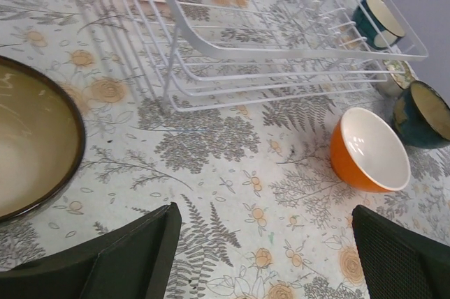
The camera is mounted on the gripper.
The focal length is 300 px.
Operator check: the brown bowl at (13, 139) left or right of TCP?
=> left
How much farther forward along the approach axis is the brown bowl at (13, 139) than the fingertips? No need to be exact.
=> roughly 7cm
